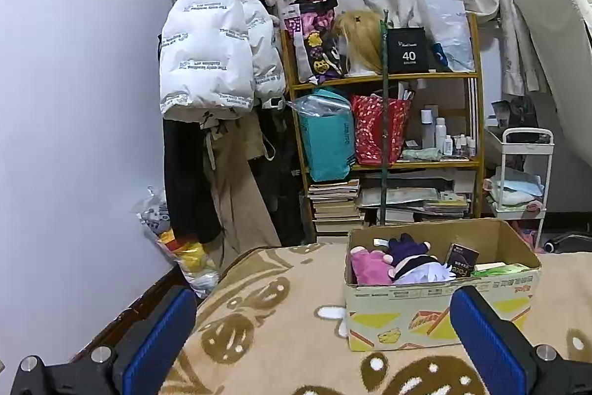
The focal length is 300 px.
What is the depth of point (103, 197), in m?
0.898
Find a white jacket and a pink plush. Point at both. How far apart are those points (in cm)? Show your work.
White jacket: at (215, 42), depth ≈ 73.3 cm
Pink plush: at (370, 269), depth ≈ 38.9 cm
Difference across the image ≈ 64.7 cm
Depth difference = 73.3 − 38.9 = 34.4 cm
Straight-line distance = √(difference across the image² + depth difference²) = √(64.7² + 34.4²) = 73.3 cm
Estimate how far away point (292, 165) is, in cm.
124.1
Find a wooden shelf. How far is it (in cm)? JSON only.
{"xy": [443, 164], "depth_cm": 103.2}
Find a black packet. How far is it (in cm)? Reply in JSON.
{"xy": [462, 261], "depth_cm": 41.1}
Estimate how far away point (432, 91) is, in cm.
119.5
